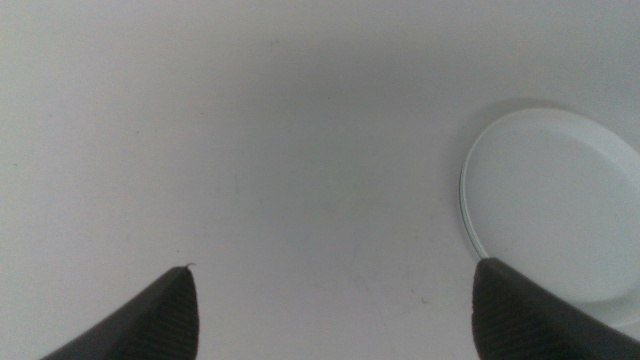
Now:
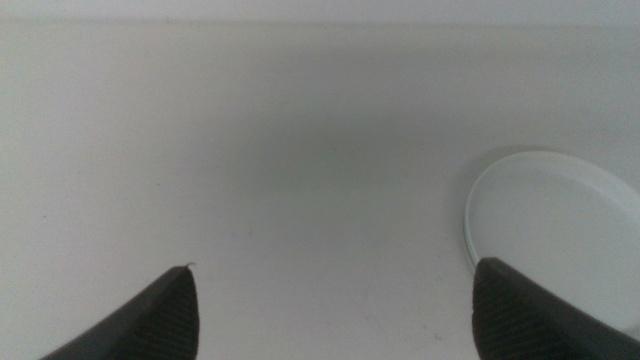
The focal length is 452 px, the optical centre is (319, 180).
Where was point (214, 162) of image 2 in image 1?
[199, 110]
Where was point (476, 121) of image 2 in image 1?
[481, 71]
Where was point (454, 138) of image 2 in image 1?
[457, 90]
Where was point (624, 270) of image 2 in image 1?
[617, 237]
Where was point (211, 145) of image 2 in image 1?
[196, 91]
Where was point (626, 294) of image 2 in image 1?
[616, 261]
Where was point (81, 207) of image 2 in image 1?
[56, 156]
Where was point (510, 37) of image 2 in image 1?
out of view
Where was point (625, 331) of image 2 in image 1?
[611, 299]
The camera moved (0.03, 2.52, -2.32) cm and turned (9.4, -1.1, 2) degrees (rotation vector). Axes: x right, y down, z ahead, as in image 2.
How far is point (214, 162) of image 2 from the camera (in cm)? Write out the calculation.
In image 1: (199, 110)
Lens distortion: small
Corrected for the turn = (199, 110) rotated by (-9.4, 1.1, -2) degrees = (208, 189)
Shift in y = 189 - 162 = 27 px
Pixels from centre = 189 - 180 = 9 px
Depth = (focal length * move down - pixels from centre * move ahead) / shift = (452 * 2.52 - 9 * (-2.32)) / 27 = (1139.04 - (-20.88)) / 27 = 1159.92 / 27 = 43.0 cm
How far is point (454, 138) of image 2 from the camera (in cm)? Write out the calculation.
In image 1: (457, 90)
Lens distortion: small
Corrected for the turn = (457, 90) rotated by (-9.4, 1.1, -2) degrees = (462, 160)
Shift in y = 160 - 138 = 22 px
Pixels from centre = 160 - 180 = -20 px
Depth = (focal length * move down - pixels from centre * move ahead) / shift = (452 * 2.52 - (-20) * (-2.32)) / 22 = (1139.04 - 46.4) / 22 = 1092.64 / 22 = 49.7 cm
